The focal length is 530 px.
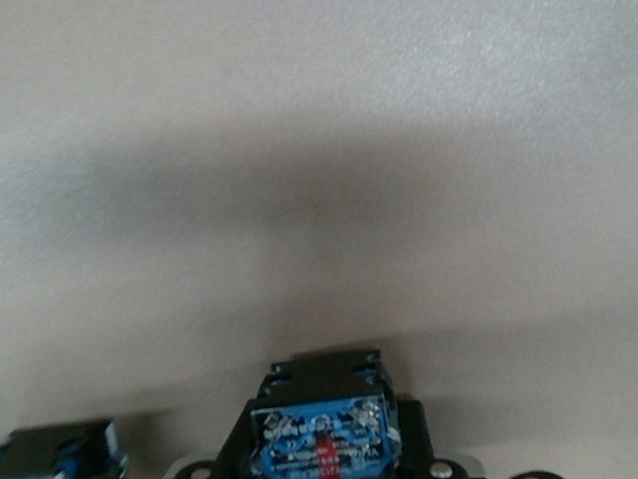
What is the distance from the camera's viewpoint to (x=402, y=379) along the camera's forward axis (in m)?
0.158

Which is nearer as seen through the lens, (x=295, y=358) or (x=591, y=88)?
(x=591, y=88)

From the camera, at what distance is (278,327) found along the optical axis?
159 millimetres

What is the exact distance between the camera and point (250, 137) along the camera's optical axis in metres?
0.147

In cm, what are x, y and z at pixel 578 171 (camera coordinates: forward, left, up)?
(13.8, -7.2, 1.9)

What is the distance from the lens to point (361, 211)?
0.487ft

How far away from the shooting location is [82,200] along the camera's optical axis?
0.516 ft

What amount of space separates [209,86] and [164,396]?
0.095m

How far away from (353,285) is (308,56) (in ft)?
0.213

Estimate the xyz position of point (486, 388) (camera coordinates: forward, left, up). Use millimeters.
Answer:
(155, -51, -45)

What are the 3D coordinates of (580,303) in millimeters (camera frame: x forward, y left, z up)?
(146, -76, -19)

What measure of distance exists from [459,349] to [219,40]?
0.111 meters

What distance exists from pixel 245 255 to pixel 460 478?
0.083 m

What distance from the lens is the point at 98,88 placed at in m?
0.149

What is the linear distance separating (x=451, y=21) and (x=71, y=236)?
0.123m

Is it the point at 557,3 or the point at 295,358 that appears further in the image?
the point at 295,358

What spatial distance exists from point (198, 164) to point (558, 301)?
110 millimetres

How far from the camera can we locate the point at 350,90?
5.56 inches

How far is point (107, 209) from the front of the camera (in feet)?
0.515

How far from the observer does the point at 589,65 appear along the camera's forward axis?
132 mm

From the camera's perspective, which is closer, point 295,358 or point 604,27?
point 604,27
